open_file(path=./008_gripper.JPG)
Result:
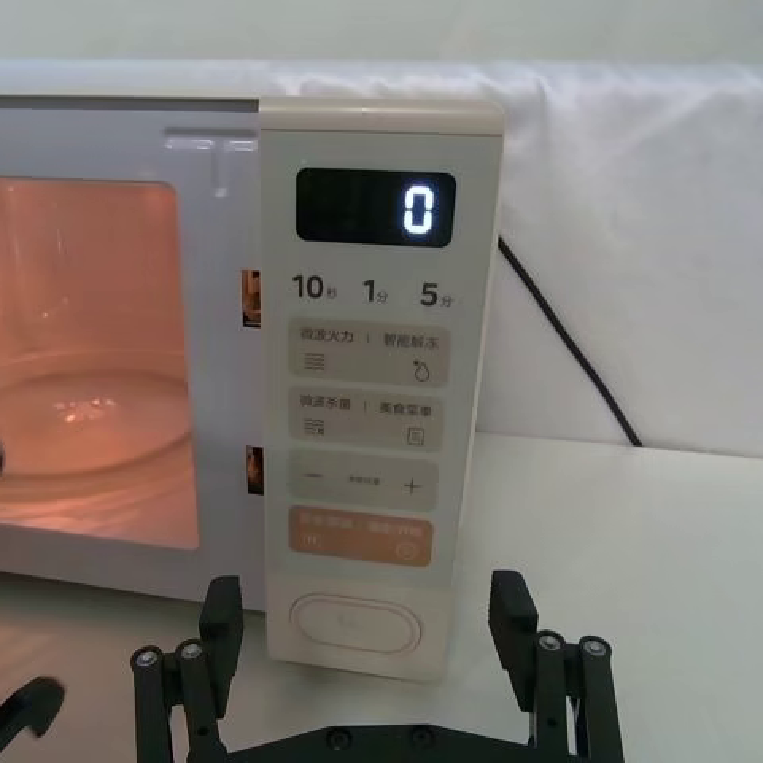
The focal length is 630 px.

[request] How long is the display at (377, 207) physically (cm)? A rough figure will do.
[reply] 5 centimetres
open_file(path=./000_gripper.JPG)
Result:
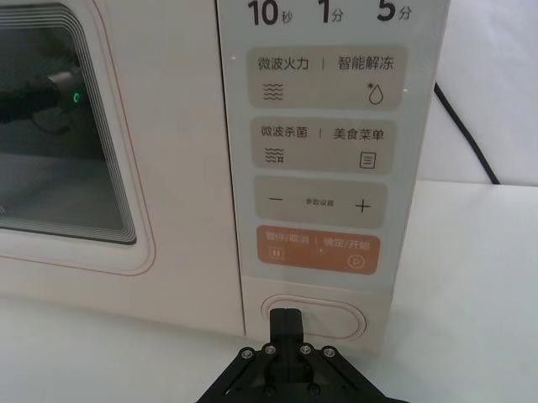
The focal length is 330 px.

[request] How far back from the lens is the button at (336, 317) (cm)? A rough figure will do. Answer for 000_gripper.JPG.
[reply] 18 centimetres
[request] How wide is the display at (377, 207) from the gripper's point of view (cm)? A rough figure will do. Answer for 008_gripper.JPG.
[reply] 2 centimetres
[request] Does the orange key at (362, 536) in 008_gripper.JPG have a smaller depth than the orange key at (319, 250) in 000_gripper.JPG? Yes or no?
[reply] no
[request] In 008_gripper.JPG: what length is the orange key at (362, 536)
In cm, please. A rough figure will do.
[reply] 6 centimetres
